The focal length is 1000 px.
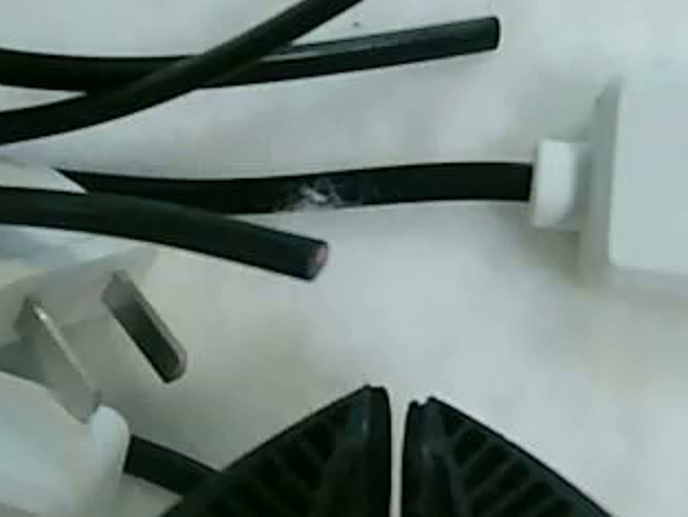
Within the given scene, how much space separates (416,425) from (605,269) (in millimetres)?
31

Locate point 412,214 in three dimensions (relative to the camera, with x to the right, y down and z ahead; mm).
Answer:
(10, -6, 143)

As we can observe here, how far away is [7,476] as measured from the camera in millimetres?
114

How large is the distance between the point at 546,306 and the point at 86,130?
0.070 meters

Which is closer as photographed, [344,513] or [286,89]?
[344,513]

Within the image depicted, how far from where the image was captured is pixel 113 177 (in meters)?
0.144

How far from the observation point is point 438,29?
0.461ft

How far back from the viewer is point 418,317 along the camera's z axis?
14.1 cm

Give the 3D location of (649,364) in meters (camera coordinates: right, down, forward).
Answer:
(0.043, 0.015, 0.138)

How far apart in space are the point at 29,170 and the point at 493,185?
0.206 feet

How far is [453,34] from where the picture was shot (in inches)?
5.52

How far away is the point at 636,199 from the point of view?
12.2 centimetres

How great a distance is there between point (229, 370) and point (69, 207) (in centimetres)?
3.3

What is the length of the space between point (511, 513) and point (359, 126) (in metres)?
0.061

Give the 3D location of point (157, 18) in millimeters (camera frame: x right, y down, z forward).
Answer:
(-27, -34, 148)

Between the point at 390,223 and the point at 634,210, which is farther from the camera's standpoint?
the point at 390,223

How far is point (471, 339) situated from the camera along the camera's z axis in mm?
140

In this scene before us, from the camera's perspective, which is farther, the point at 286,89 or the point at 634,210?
the point at 286,89

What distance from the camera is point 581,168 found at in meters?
0.130

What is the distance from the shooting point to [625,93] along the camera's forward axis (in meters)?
0.124
